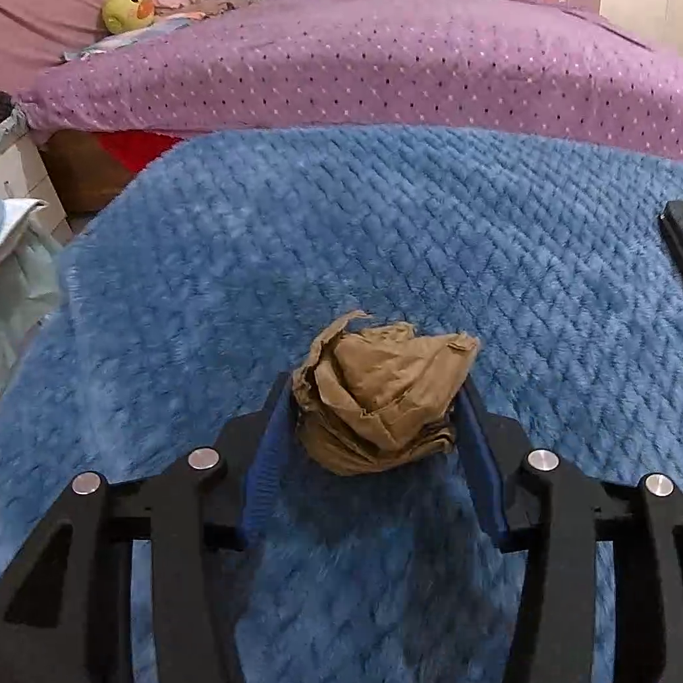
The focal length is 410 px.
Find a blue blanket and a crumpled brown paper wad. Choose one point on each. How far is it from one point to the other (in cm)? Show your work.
Blue blanket: at (504, 259), depth ≈ 18.0 cm
Crumpled brown paper wad: at (382, 394), depth ≈ 9.8 cm
Gap in the image plane ≈ 6.9 cm
Depth gap = 18.0 - 9.8 = 8.2 cm
Distance = √(gap in the image plane² + depth gap²) = √(6.9² + 8.2²) = 10.7 cm
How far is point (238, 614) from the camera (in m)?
0.084
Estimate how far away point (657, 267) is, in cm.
17.9
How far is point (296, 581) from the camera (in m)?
0.094
